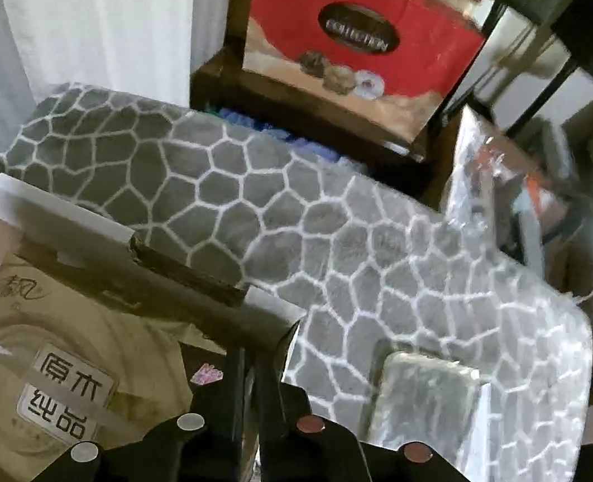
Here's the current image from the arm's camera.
[INFO] the spot at pixel 436,171 range from camera (centimetres): 55.3
[INFO] the spot at pixel 412,53 range from camera (centimetres): 42.4
[INFO] the spot at pixel 189,5 range from camera (centimetres): 34.7
[INFO] the spot at pixel 128,129 range from camera (centimetres): 22.6
[INFO] the spot at pixel 218,22 range from camera (centimetres): 51.1
[INFO] the spot at pixel 328,182 range from camera (centimetres): 24.3
